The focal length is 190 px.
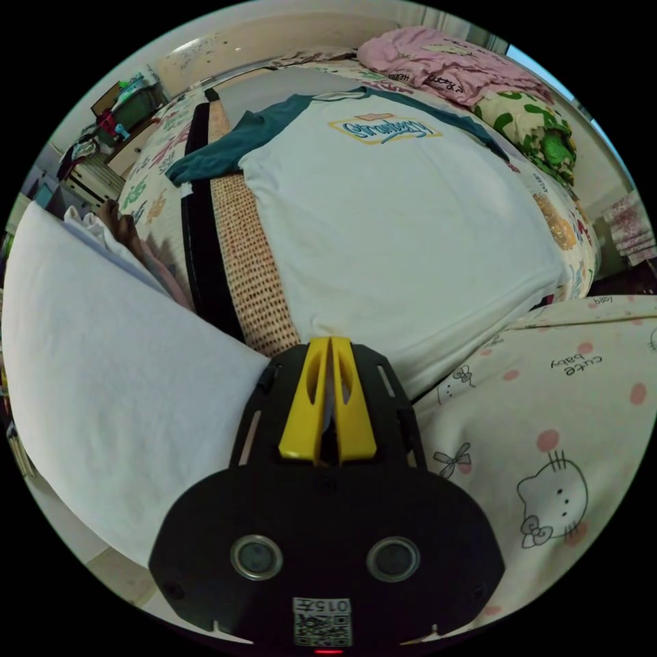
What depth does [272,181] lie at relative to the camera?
0.880 ft

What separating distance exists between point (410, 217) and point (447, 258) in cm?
8.9

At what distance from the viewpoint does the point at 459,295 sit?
0.827 ft

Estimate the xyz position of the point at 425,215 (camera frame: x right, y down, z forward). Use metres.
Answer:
(0.161, -0.203, 0.267)

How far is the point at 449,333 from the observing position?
24.6 centimetres

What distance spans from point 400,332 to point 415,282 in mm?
77

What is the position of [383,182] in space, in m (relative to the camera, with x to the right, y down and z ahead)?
(0.095, -0.273, 0.274)

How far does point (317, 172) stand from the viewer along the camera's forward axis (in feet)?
0.885

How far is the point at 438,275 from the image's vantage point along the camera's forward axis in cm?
25.5

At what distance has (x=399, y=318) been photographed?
0.815 feet

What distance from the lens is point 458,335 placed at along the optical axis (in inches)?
9.71

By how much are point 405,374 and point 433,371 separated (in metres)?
0.046

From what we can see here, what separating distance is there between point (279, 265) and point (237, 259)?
0.084 meters

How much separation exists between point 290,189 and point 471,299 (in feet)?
1.124

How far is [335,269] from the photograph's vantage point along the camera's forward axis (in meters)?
0.254

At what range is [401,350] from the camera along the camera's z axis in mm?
245

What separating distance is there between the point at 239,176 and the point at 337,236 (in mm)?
278

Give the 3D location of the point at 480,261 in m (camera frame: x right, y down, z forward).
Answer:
(0.260, -0.126, 0.259)
